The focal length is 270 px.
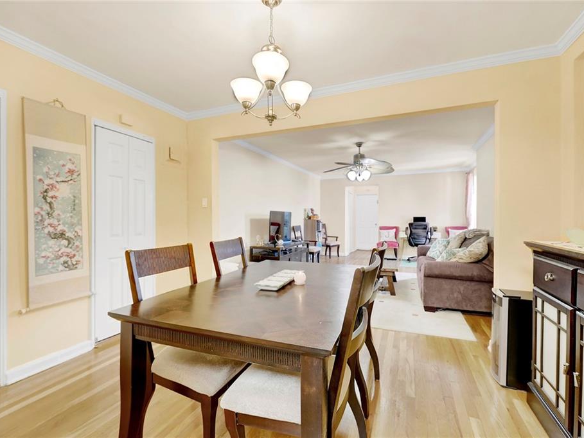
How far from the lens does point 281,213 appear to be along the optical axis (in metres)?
4.89

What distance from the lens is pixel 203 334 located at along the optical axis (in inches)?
40.2

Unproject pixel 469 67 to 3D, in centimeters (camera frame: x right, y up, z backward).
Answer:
(151, 127, -224)

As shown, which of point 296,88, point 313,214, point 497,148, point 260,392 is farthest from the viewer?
point 313,214

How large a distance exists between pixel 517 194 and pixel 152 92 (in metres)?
3.56

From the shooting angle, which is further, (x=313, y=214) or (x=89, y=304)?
(x=313, y=214)

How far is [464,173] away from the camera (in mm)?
7107

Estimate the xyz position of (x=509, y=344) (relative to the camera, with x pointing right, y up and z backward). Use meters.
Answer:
(1.46, -0.84, -1.77)

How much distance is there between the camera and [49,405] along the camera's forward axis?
68.9 inches

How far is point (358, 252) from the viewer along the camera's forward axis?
28.7 feet

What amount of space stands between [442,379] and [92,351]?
288cm

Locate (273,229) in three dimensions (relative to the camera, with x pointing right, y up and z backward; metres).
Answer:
(-0.32, -0.19, -4.85)

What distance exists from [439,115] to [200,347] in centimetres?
371

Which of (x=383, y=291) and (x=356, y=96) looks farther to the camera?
(x=383, y=291)

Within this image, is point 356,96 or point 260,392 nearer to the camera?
point 260,392

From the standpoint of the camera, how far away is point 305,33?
75.8 inches

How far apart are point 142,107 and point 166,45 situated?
1.14 metres

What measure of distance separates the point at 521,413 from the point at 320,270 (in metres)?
1.45

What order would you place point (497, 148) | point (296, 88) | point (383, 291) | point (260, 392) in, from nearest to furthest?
point (260, 392) → point (296, 88) → point (497, 148) → point (383, 291)

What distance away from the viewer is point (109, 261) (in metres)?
2.68

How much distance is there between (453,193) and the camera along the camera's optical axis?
284 inches

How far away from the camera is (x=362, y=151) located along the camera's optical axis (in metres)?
5.27

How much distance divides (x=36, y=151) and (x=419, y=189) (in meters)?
7.80
